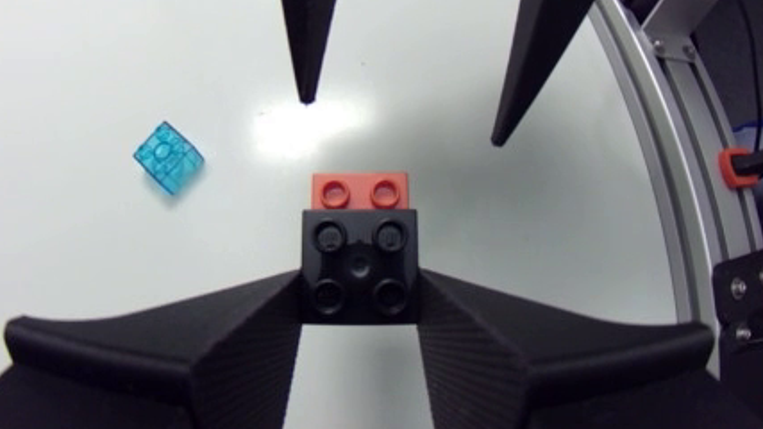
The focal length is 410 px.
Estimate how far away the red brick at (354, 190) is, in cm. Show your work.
Physical size ≈ 3.2 cm
Endpoints: (311, 190), (408, 190)
Size in the image = 408 − 311 = 97 px
Depth = focal length × physical size / size in the image = 410 × 3.2 / 97 = 13.5 cm
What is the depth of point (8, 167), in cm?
24.6
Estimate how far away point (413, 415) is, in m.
0.18
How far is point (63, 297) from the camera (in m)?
0.21
